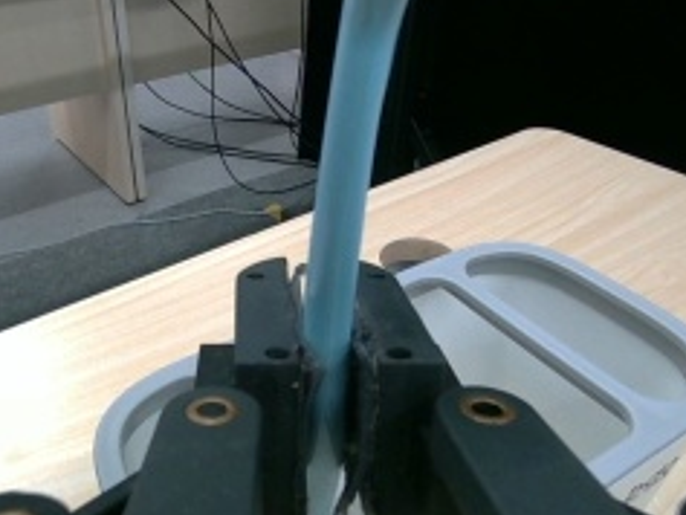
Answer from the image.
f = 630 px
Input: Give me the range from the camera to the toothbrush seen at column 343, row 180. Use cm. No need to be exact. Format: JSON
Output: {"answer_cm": 8}
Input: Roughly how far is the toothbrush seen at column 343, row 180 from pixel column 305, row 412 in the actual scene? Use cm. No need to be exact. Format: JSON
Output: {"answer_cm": 3}
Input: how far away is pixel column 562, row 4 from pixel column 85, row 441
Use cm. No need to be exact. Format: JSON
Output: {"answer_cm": 111}
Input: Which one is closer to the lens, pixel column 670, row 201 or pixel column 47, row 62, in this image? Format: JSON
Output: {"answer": "pixel column 670, row 201"}
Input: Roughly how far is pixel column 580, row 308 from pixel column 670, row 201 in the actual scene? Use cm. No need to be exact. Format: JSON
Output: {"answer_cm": 34}
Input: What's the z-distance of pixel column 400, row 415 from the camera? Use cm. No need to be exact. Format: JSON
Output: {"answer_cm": 8}
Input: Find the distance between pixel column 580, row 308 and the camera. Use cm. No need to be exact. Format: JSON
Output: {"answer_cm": 20}
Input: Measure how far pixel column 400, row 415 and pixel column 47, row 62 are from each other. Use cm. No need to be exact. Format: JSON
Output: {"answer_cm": 157}
